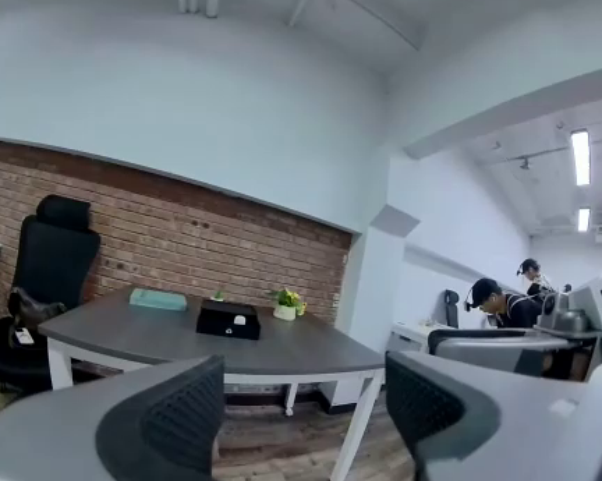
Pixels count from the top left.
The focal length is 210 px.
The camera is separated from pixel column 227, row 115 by 1.23 m.
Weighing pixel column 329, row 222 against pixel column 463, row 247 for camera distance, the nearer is pixel column 329, row 222.
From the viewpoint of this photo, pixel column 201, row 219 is 1.26 m away.
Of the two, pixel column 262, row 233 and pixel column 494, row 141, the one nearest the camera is pixel column 262, row 233.
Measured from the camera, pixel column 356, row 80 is 1.70 m away.
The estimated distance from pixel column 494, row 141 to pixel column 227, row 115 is 3.21 m.
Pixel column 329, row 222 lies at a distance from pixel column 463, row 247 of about 1.97 m.
